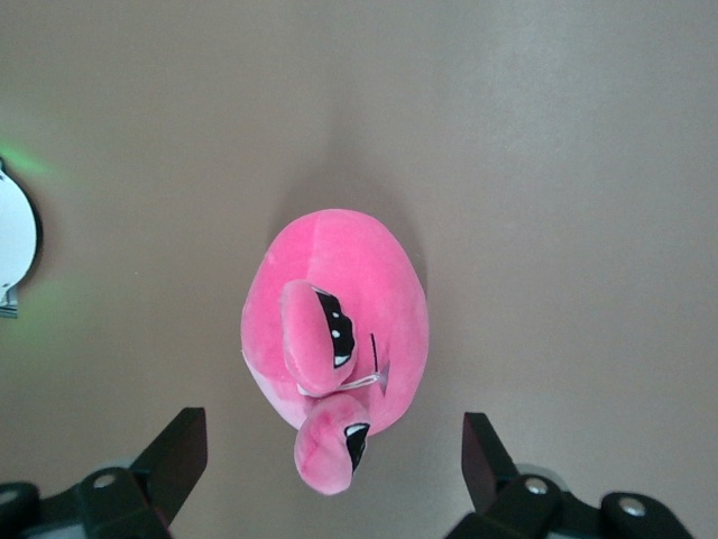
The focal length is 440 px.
What's the distance from my viewpoint to the surface at (270, 101)?
The camera is 41.3cm from the surface at (270, 101).
Is the distance from the camera to the pink toy at pixel (333, 348) smaller than the distance from the camera to the surface at (560, 27)? (yes/no)
yes
How far are the pink toy at pixel (333, 348) and the surface at (107, 262) from each other?
35.9cm or so.
Is the surface at (447, 247) farther from the camera than the surface at (24, 160), or is it the other way around?
The surface at (24, 160) lies farther out.
How far is the surface at (24, 160) from the surface at (154, 71)?
Close to 19.1cm.
